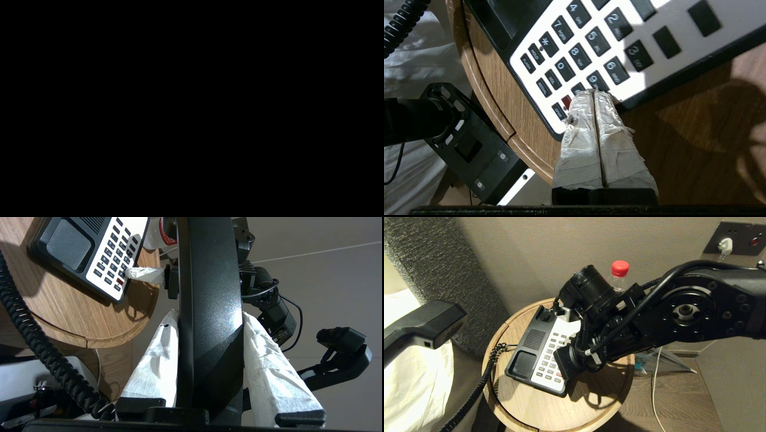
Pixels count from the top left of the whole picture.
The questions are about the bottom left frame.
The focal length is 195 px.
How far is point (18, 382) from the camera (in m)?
0.521
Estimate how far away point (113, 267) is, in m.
0.339
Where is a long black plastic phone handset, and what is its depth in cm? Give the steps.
Position in the image: (208, 307)
Endpoints: (180, 320), (242, 321)
Size in pixels = sqrt((242 - 180)^2 + (321 - 320)^2) = 62 px
Actual size ≈ 3.2 cm
Depth = focal length * actual size / size in pixels = 195 * 3.2 / 62 = 10.1 cm
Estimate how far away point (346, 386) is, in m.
0.849
